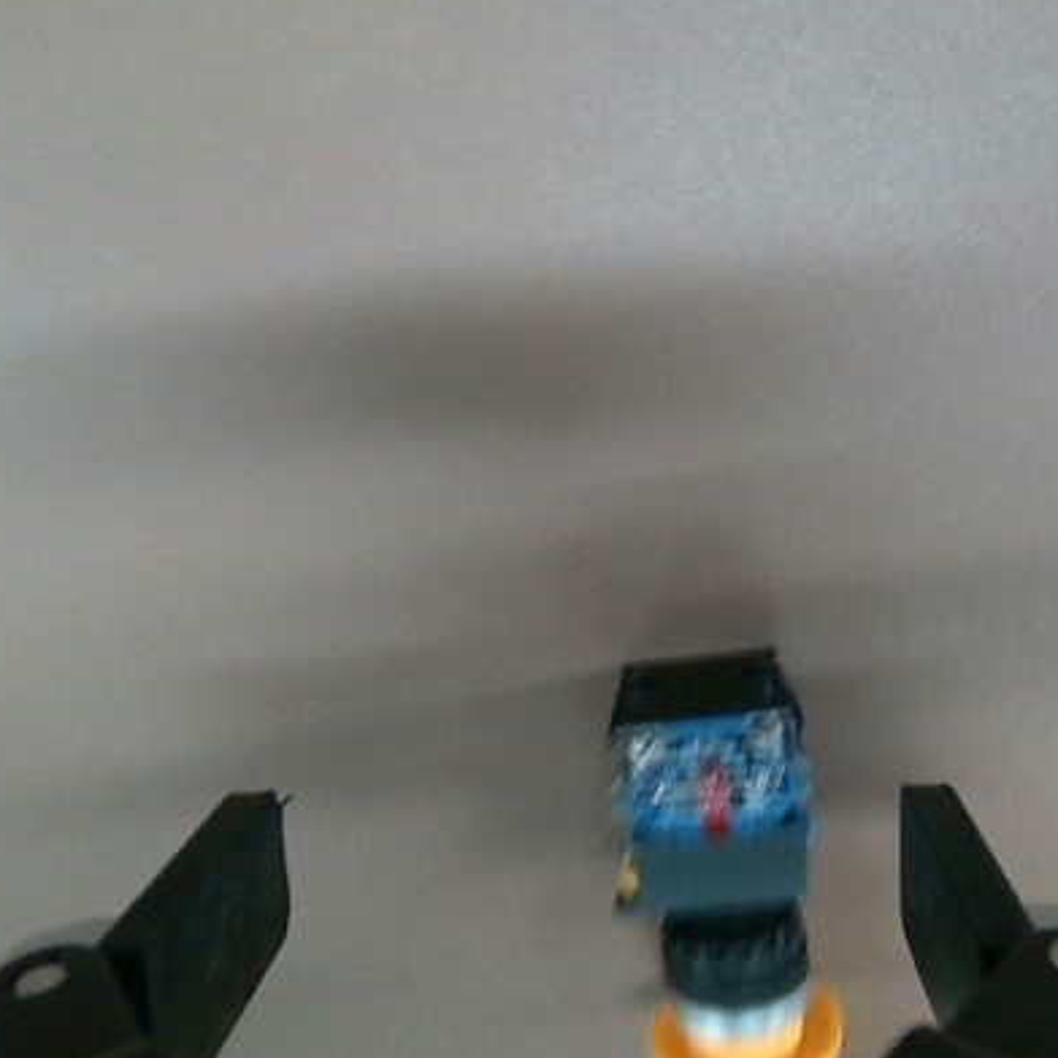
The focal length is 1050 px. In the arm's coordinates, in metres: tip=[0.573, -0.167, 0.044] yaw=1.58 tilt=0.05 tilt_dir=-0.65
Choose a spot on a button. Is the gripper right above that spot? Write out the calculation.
Button: at (718, 813)
Where the gripper would land: (607, 713)
Error right in the picture ~ 0.020 m
Error up in the picture ~ -0.013 m
Picture right, in the arm's axes = (cos(yaw), sin(yaw)) = (cos(1.58), sin(1.58)) = (-0.009, 1.000)
Picture up, in the arm's axes = (-sin(yaw), cos(yaw)) = (-1.000, -0.009)
Move = error right * picture right + error up * picture up = 0.020 * (-0.009, 1.000) + (-0.013) * (-1.000, -0.009) = (0.013, 0.020) m
Goal = tip + move = (0.573, -0.167) + (0.013, 0.020) = (0.586, -0.147) m
Length of the move = sqrt(0.013**2 + 0.020**2) = 0.024 m
Lined up (within 0.02 m)? 0.024 >= 0.02, so no
